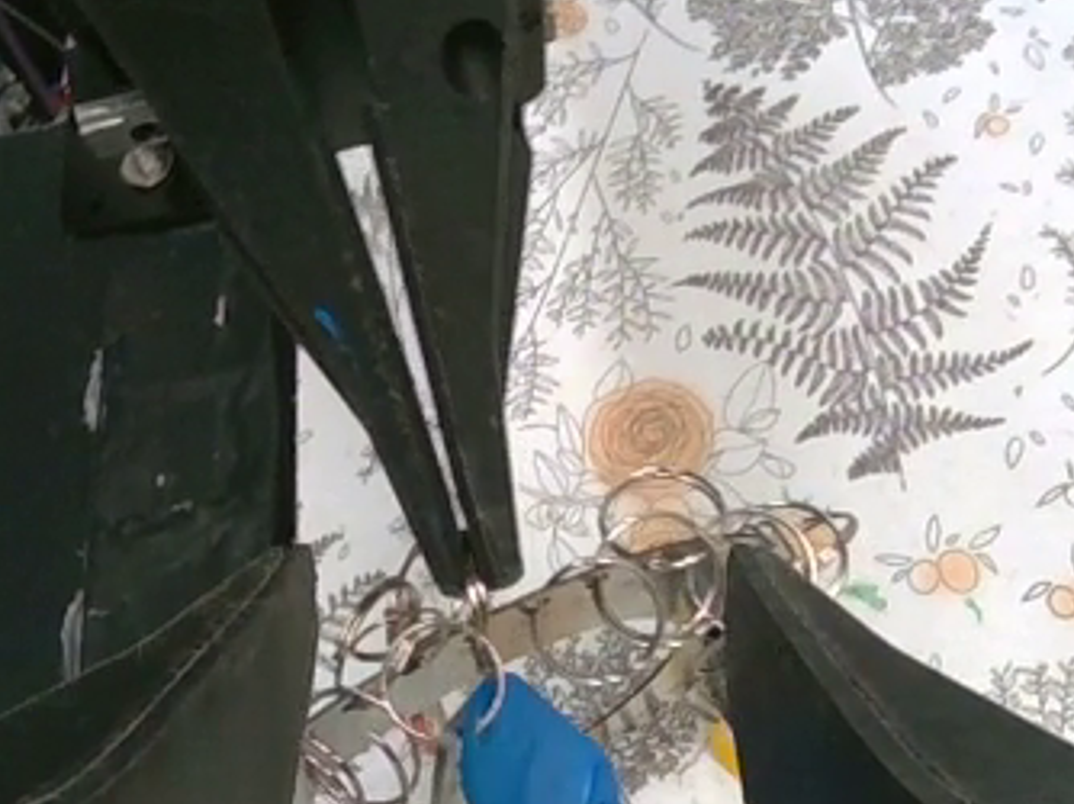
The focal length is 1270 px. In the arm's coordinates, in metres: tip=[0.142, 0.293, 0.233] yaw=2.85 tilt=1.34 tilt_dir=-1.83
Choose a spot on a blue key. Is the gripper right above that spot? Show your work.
Blue key: at (538, 773)
Spot straight below the gripper: (581, 711)
Error right in the image: about -0.005 m
Error up in the image: about -0.011 m
Image right, in the arm's axes = (cos(yaw), sin(yaw)) = (cos(2.85), sin(2.85)) = (-0.958, 0.287)
Image up, in the arm's axes = (-sin(yaw), cos(yaw)) = (-0.287, -0.958)
Move = error right * image right + error up * image up = -0.005 * (-0.958, 0.287) + (-0.011) * (-0.287, -0.958) = (0.008, 0.009) m
Target = tip + move = (0.142, 0.293) + (0.008, 0.009) = (0.150, 0.302) m
Length of the move = sqrt(0.008^2 + 0.009^2) = 0.012 m
Lined up (within 0.02 m)? 0.012 < 0.02, so yes
